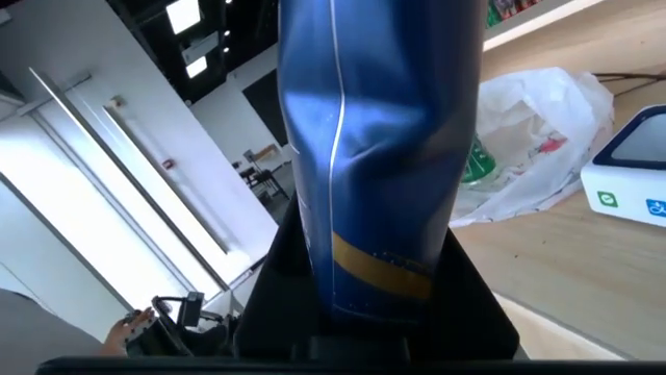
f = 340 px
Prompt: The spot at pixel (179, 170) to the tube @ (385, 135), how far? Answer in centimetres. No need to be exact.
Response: 355cm

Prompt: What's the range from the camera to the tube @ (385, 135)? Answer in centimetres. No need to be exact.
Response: 5cm

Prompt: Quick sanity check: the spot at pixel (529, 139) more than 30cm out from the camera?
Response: yes

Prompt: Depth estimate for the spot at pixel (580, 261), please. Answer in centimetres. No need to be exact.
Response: 36cm

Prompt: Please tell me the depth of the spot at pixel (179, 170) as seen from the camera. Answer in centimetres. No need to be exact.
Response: 328cm

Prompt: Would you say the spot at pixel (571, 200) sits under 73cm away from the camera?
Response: yes

